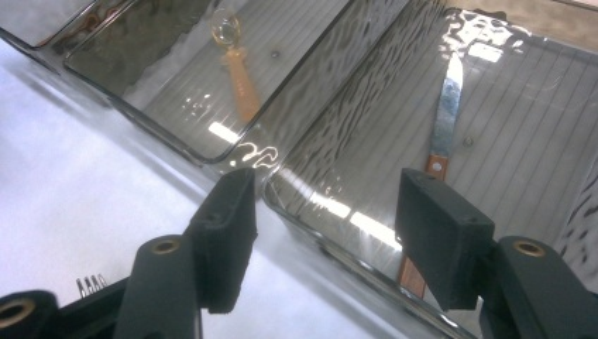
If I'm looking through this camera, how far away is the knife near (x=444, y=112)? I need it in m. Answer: approximately 0.238 metres
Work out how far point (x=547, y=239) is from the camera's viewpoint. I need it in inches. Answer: approximately 7.6 inches
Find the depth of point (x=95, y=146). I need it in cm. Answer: approximately 27.6 centimetres
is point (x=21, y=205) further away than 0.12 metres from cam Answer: yes
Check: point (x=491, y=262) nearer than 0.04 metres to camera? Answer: no
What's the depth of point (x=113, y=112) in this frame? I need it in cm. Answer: approximately 29.0 centimetres
